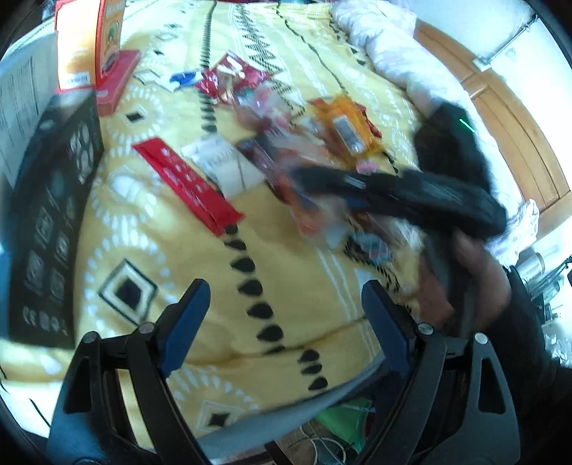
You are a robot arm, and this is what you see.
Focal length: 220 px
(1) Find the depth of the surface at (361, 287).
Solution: It's 18.4 cm away.
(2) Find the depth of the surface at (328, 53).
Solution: It's 54.5 cm away.
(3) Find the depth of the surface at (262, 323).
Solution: It's 14.3 cm away.
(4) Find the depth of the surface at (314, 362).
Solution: It's 15.1 cm away.
